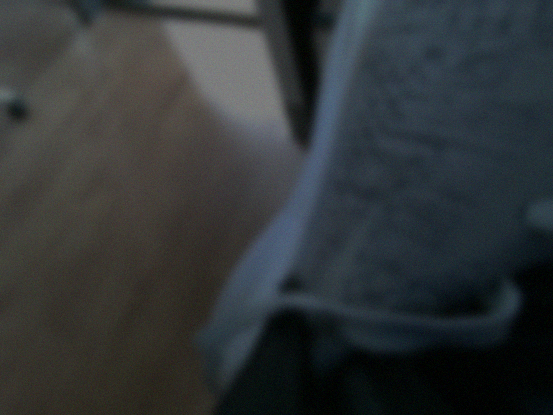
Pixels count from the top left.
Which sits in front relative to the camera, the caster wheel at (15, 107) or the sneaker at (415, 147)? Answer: It's the sneaker.
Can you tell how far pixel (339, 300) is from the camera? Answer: About 0.073 m.
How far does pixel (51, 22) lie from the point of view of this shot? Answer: 1.174 m or so.
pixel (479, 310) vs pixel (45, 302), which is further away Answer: My answer is pixel (45, 302).
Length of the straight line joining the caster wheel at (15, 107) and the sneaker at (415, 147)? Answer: 1.245 m
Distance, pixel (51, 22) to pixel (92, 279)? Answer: About 0.966 m apart.
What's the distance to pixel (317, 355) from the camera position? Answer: The camera is 0.073 m from pixel (317, 355).
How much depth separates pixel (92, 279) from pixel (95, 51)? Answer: Looks like 0.298 m.
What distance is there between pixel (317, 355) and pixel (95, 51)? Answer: Approximately 1.273 m.
